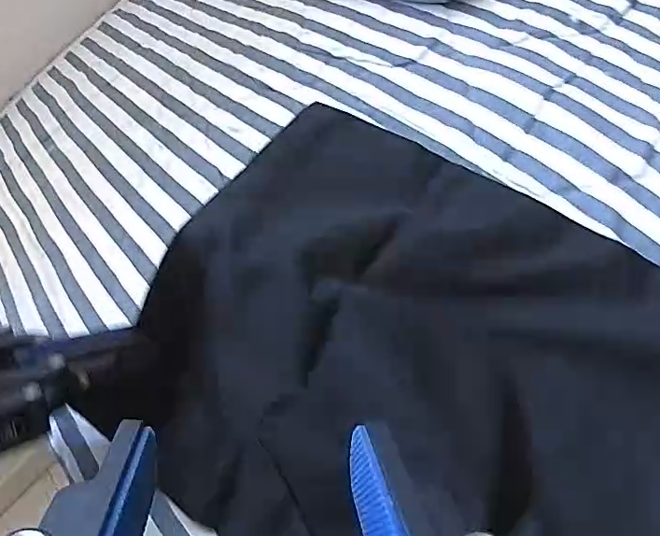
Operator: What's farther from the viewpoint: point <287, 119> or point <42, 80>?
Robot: Point <42, 80>
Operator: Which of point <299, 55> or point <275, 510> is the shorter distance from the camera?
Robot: Point <275, 510>
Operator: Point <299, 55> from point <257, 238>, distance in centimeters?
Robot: Approx. 14.6 cm
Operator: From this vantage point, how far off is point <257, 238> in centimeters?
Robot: Approx. 27.4 cm
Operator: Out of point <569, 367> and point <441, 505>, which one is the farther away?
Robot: Point <569, 367>
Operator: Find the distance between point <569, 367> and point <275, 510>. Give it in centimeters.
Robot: Approx. 12.5 cm
